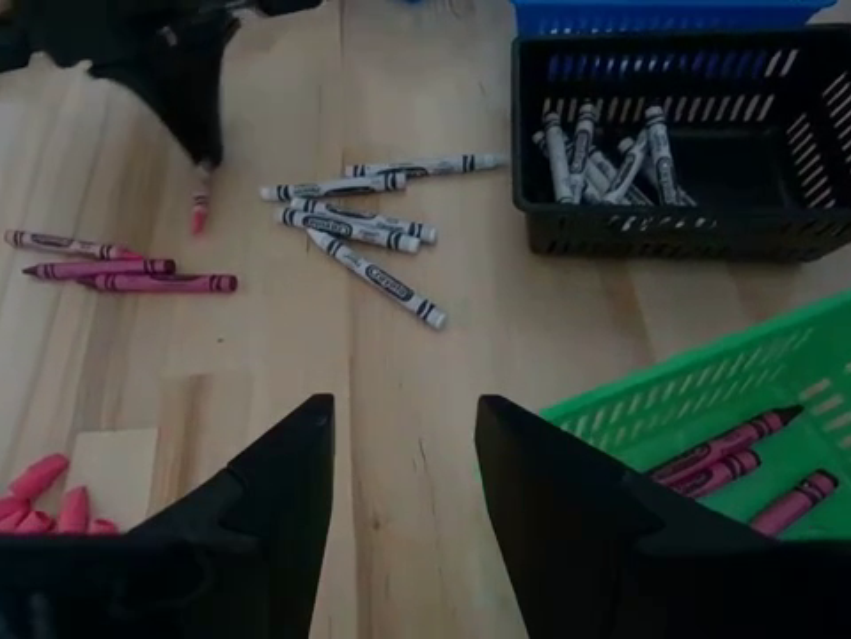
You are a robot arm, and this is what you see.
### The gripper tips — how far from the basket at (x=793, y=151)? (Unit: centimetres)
29.2 cm

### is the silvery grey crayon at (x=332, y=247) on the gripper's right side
nope

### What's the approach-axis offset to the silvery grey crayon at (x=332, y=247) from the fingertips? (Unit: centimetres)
20.0 cm

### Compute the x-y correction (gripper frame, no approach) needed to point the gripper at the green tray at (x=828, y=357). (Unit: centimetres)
16.9 cm right, 3.0 cm down

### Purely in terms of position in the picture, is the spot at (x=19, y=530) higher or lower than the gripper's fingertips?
lower

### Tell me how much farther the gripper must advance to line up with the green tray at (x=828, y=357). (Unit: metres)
0.103 m

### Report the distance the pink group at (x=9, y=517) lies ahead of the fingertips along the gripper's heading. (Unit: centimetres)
10.7 cm

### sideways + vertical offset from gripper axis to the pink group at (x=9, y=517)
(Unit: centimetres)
16.2 cm left, 10.8 cm down

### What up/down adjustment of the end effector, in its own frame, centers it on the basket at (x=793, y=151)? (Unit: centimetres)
3.9 cm up

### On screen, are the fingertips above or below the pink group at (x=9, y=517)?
above

